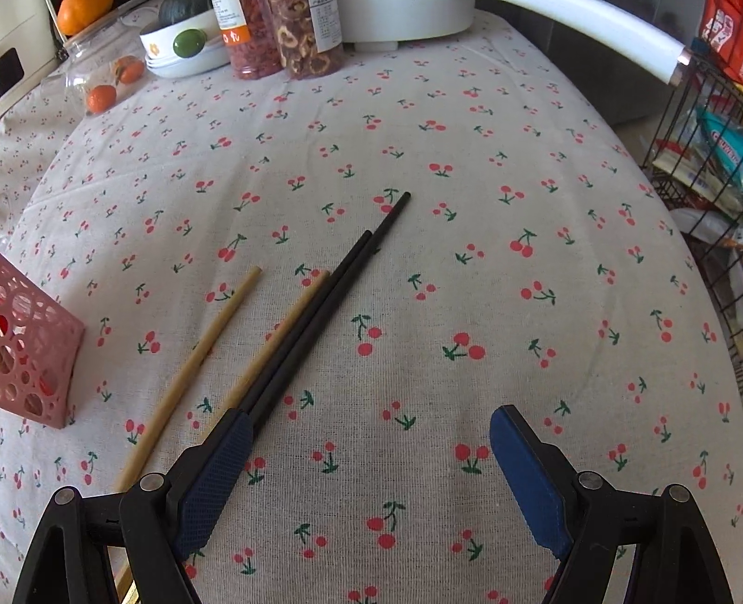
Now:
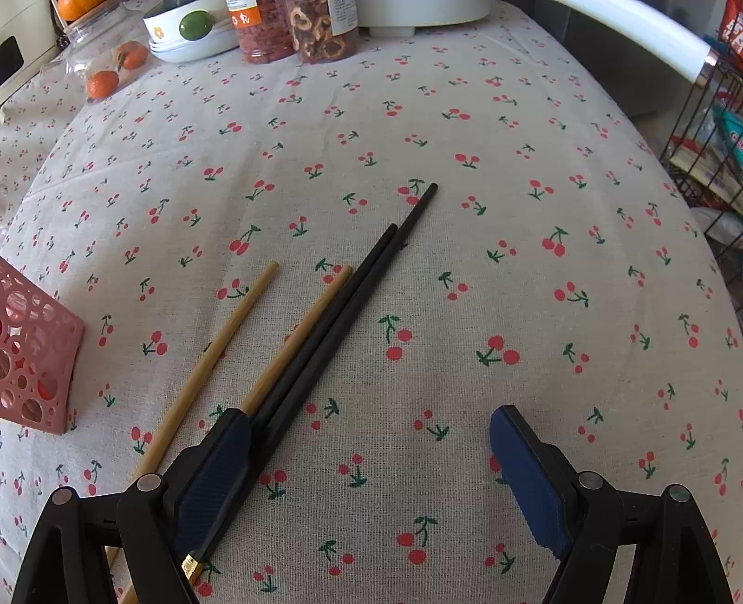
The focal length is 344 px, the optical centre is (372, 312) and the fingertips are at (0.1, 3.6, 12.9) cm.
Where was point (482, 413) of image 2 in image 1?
[447, 404]
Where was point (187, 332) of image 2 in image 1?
[178, 332]
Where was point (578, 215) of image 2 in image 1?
[548, 218]
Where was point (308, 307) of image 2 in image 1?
[287, 308]
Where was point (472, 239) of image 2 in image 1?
[442, 243]
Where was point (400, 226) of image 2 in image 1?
[374, 232]
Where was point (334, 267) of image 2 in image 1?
[312, 272]
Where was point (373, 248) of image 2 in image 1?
[348, 253]
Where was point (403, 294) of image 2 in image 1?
[375, 295]
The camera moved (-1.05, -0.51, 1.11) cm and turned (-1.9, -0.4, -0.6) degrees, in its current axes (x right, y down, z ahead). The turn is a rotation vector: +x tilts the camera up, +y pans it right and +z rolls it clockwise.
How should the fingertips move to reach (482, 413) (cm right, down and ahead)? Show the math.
Match in image 1: (447, 404)
Lens distortion: too large to triangulate
Estimated depth ~ 11.7 cm
Right of the camera ~ 4.0 cm
Down from the camera ~ 3.7 cm
Offset = (right, down, depth) - fingertips = (4.0, 3.7, 11.7) - (0.1, 3.6, 12.9) = (3.9, 0.1, -1.2) cm
Between the fingers? maybe
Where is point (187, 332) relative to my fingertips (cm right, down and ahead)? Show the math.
Match in image 1: (178, 332)
Lens distortion: large, but it mostly cancels out here
Without the rotation = (178, 332) rotated by (1.9, 0.4, 0.6) degrees = (181, 319)
Shift in y = 319 - 332 = -13 px
Pixels from centre = 319 - 312 = 7 px
Depth = (focal length * move down - pixels from centre * move ahead) / shift = (344 * (-0.51) - 7 * 1.11) / (-13) = (-175.44 - 7.77) / (-13) = -183.21 / (-13) = 14.1 cm
Right of the camera ~ -8.5 cm
Down from the camera ~ 0.9 cm
Offset = (right, down, depth) - fingertips = (-8.5, 0.9, 14.1) - (0.1, 3.6, 12.9) = (-8.6, -2.7, 1.2) cm
Between the fingers? no
